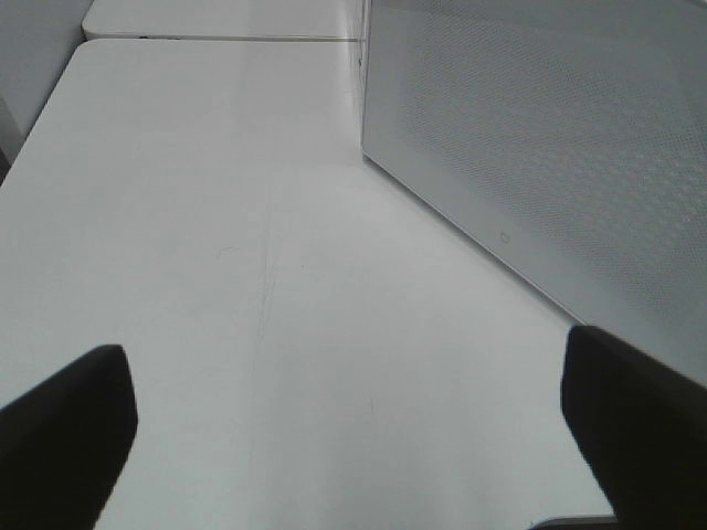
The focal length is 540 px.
The range from the camera to point <396, 378> is 0.39 metres.
The distance separating point <123, 307> and point <373, 303> is roughly 0.20 metres.
The camera sees point <423, 282> at a depth of 0.45 metres.
Point <125, 279> lies at roughly 0.45 metres from the camera.
Point <217, 101> lies at roughly 0.61 metres from the camera.
